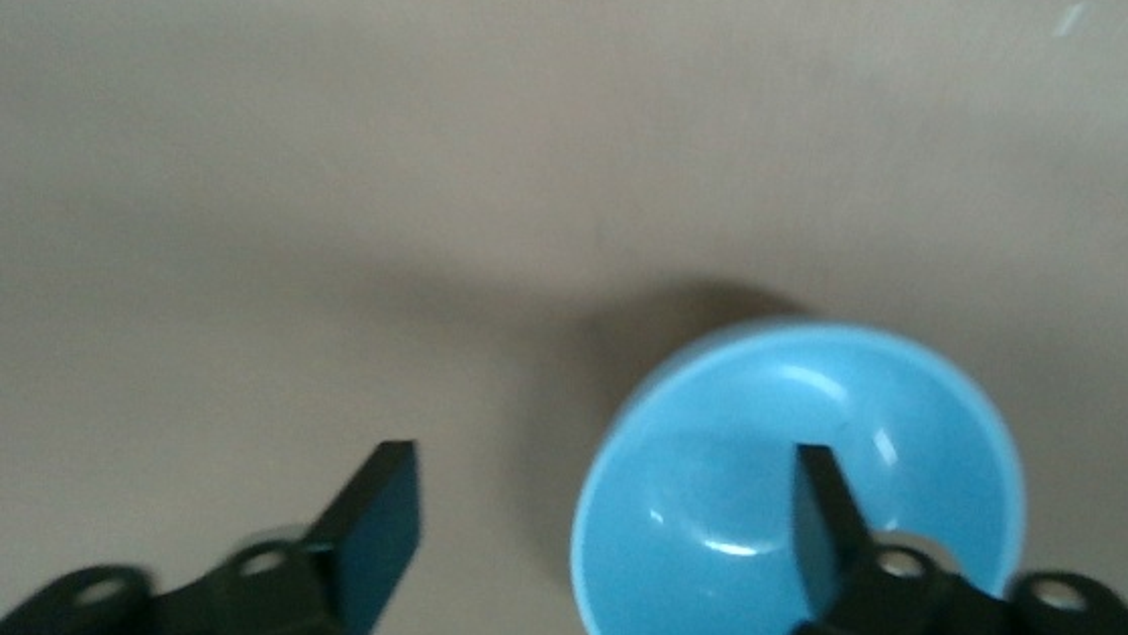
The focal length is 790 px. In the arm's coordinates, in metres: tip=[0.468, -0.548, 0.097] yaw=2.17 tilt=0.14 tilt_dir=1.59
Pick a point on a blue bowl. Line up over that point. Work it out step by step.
Blue bowl: at (690, 591)
Spot straight below the gripper: (588, 348)
Offset right in the picture ≈ 0.029 m
Offset up in the picture ≈ -0.076 m
Picture right, in the arm's axes = (cos(yaw), sin(yaw)) = (cos(2.17), sin(2.17)) = (-0.564, 0.826)
Picture up, in the arm's axes = (-sin(yaw), cos(yaw)) = (-0.826, -0.564)
Move = offset right × picture right + offset up × picture up = 0.029 × (-0.564, 0.826) + (-0.076) × (-0.826, -0.564) = (0.046, 0.067) m
Goal = tip + move = (0.468, -0.548) + (0.046, 0.067) = (0.514, -0.481) m
Length of the move = √(0.046² + 0.067²) = 0.081 m
Lined up already (within 0.02 m)? 0.081 ≥ 0.02, so no
